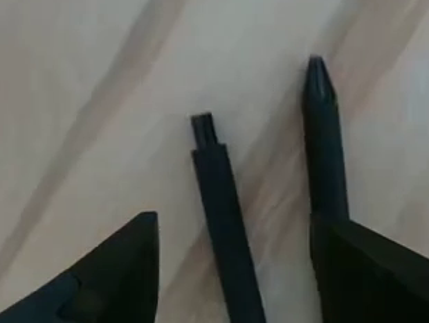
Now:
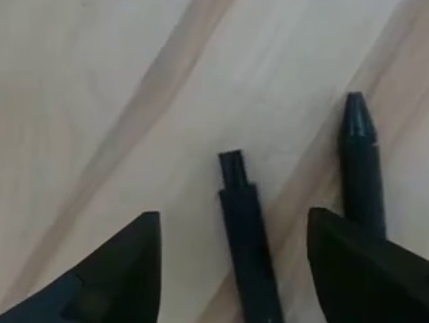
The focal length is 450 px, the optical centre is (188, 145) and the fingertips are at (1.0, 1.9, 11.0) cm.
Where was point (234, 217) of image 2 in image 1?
[206, 174]
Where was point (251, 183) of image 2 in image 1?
[221, 143]
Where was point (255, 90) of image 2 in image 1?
[224, 57]
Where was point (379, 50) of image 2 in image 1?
[339, 16]
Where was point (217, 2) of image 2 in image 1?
out of view
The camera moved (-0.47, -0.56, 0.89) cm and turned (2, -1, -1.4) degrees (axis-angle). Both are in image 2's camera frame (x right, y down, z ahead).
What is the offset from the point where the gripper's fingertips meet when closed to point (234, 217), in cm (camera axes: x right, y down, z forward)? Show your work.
Match in image 1: (206, 174)
Lens distortion: small
With the camera's turn undone = (206, 174) rotated by (-2, 1, 1.4) degrees = (213, 190)
Shift in y = 190 − 217 = -27 px
Pixels from centre = 190 − 145 = 45 px
Depth = (focal length × move down − pixels from centre × move ahead) / shift = (450 × (-0.56) − 45 × 0.89) / (-27) = (-252 − 40.05) / (-27) = -292.05 / (-27) = 10.8 cm
Right of the camera = (x − centre x) × depth / focal length = (234 − 188) × 10.8 / 450 = 1.1 cm
Down from the camera = (y − centre y) × depth / focal length = (217 − 145) × 10.8 / 450 = 1.7 cm
Offset = (right, down, depth) − fingertips = (1.1, 1.7, 10.8) − (1.0, 1.9, 11.0) = (0.1, -0.2, -0.2) cm
Is that point where the fingertips would close? yes
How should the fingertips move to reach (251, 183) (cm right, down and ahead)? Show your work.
Match in image 1: (221, 143)
Lens distortion: small
With the camera's turn undone = (221, 143) rotated by (-2, 1, 1.4) degrees = (229, 160)
Shift in y = 160 − 183 = -23 px
Pixels from centre = 160 − 145 = 15 px
Depth = (focal length × move down − pixels from centre × move ahead) / shift = (450 × (-0.56) − 15 × 0.89) / (-23) = (-252 − 13.35) / (-23) = -265.35 / (-23) = 11.5 cm
Right of the camera = (x − centre x) × depth / focal length = (251 − 188) × 11.5 / 450 = 1.6 cm
Down from the camera = (y − centre y) × depth / focal length = (183 − 145) × 11.5 / 450 = 1.0 cm
Offset = (right, down, depth) − fingertips = (1.6, 1.0, 11.5) − (1.0, 1.9, 11.0) = (0.6, -0.9, 0.5) cm
Is that point where the fingertips would close? maybe
